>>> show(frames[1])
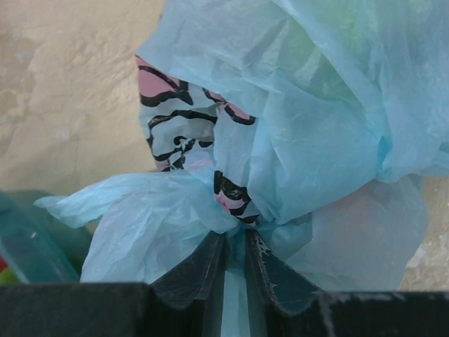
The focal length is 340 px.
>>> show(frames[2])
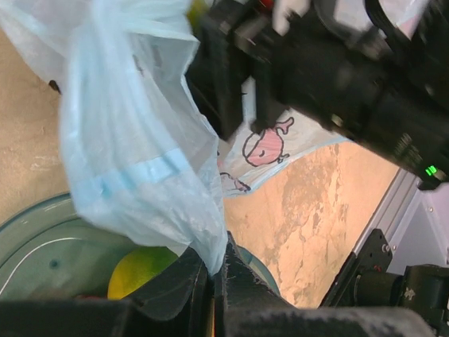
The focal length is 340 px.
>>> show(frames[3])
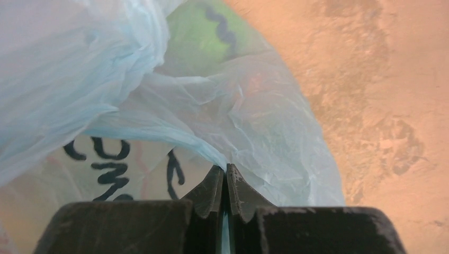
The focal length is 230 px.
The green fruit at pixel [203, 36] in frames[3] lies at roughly 27.6 cm from the camera.
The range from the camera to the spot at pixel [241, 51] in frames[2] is 18.0 cm.
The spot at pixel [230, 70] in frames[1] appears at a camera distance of 12.4 cm.
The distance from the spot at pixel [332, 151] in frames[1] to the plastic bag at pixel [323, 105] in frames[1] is 1.7 cm.
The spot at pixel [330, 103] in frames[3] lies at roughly 29.6 cm from the camera.
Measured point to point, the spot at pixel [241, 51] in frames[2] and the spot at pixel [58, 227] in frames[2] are 19.5 cm apart.
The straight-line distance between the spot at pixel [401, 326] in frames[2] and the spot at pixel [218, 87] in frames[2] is 17.4 cm.
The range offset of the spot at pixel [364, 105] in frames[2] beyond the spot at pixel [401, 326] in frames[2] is 14.2 cm.
